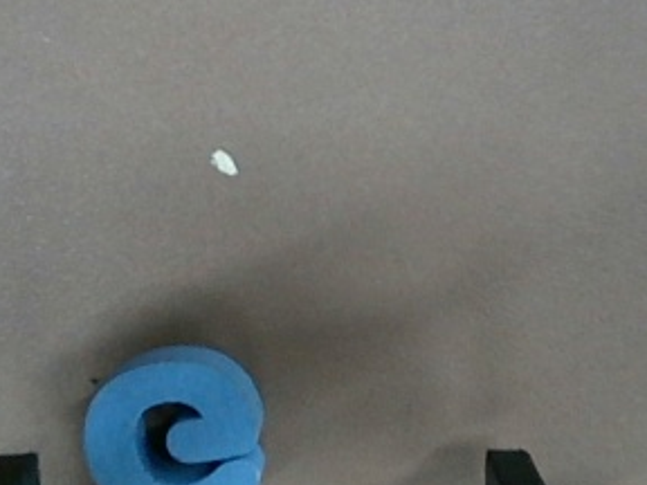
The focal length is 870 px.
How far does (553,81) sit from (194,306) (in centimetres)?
7.5

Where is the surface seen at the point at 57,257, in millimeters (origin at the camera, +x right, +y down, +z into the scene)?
(-48, 2, 157)

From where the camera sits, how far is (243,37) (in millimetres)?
147

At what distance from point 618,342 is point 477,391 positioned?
27 mm

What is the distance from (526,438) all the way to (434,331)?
0.03 metres

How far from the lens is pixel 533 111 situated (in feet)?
0.49

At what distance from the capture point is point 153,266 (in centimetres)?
15.7

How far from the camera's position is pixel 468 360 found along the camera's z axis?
0.16 metres

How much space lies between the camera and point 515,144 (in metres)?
0.15

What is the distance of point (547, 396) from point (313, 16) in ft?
0.26

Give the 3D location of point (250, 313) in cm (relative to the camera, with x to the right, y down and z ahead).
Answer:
(-1.3, 1.2, 15.9)

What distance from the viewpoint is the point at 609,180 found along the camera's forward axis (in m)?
0.15

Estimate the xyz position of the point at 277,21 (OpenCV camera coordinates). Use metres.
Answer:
(-0.008, -0.038, 0.146)

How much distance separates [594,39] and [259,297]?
7.4cm

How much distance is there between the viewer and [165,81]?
5.87 inches

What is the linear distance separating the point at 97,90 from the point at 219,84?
21mm

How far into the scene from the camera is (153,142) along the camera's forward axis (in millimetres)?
152

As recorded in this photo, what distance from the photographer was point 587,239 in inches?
6.10
